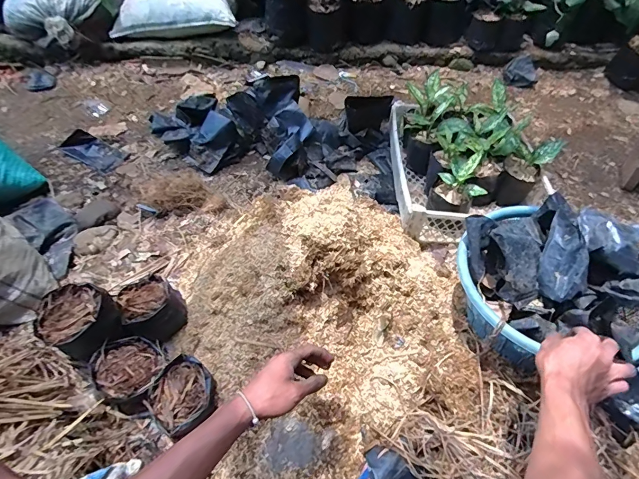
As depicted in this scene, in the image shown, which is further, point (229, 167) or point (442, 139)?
point (229, 167)

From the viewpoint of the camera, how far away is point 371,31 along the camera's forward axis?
149.2 centimetres

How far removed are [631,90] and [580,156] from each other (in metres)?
0.57

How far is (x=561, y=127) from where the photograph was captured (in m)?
1.31

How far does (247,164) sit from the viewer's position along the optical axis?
1.21 m

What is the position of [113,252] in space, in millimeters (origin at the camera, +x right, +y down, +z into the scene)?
(-506, 33, 1002)

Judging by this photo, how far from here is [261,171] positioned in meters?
1.18

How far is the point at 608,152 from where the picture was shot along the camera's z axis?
1.21m

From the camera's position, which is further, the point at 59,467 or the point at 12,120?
the point at 12,120

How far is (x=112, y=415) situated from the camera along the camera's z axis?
0.75 m

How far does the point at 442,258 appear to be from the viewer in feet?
3.03

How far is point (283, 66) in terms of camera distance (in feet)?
5.01

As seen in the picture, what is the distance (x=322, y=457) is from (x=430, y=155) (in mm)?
796

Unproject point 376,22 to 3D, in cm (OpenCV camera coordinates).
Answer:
(23.1, -85.7, 147.1)

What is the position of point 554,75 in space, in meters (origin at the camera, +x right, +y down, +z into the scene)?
(0.987, -0.688, 1.486)

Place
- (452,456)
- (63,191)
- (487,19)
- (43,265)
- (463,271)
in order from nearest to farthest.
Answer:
(452,456), (463,271), (43,265), (63,191), (487,19)

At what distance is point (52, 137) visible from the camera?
1.34 m

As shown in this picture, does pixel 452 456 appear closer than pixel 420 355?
Yes

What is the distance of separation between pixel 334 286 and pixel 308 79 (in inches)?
40.14

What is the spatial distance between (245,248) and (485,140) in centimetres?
71.6

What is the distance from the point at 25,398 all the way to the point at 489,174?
108.5 cm

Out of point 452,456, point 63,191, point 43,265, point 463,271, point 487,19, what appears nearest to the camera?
point 452,456

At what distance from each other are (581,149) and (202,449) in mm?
1403
